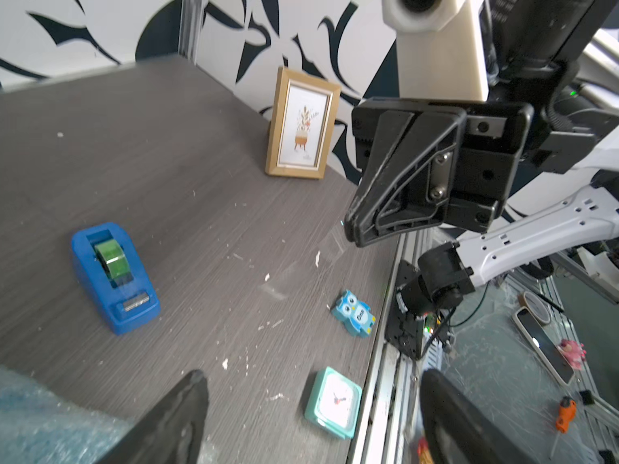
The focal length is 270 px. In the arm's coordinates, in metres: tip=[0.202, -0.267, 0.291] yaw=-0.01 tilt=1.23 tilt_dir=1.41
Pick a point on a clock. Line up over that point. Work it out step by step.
Clock: at (335, 398)
Where the gripper would land: (202, 457)
Error right in the image ≈ 0.152 m
Error up in the image ≈ 0.061 m
Image right, in the arm's axes = (cos(yaw), sin(yaw)) = (cos(-0.01), sin(-0.01)) = (1.000, -0.010)
Image up, in the arm's axes = (-sin(yaw), cos(yaw)) = (0.010, 1.000)
Move = error right * image right + error up * image up = 0.152 * (1.000, -0.010) + 0.061 * (0.010, 1.000) = (0.153, 0.059) m
Target = tip + move = (0.202, -0.267) + (0.153, 0.059) = (0.355, -0.208) m
Length of the move = sqrt(0.153^2 + 0.059^2) = 0.164 m
Lined up to begin with (within 0.02 m)? 0.164 >= 0.02, so no
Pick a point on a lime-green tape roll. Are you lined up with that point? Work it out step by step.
Lime-green tape roll: at (108, 250)
Where the gripper would land: (202, 457)
Error right in the image ≈ -0.152 m
Error up in the image ≈ 0.163 m
Image right, in the arm's axes = (cos(yaw), sin(yaw)) = (cos(-0.01), sin(-0.01)) = (1.000, -0.010)
Image up, in the arm's axes = (-sin(yaw), cos(yaw)) = (0.010, 1.000)
Move = error right * image right + error up * image up = -0.152 * (1.000, -0.010) + 0.163 * (0.010, 1.000) = (-0.150, 0.165) m
Target = tip + move = (0.202, -0.267) + (-0.150, 0.165) = (0.052, -0.102) m
Length of the move = sqrt((-0.150)^2 + 0.165^2) = 0.223 m
Lined up (within 0.02 m)? 0.223 >= 0.02, so no
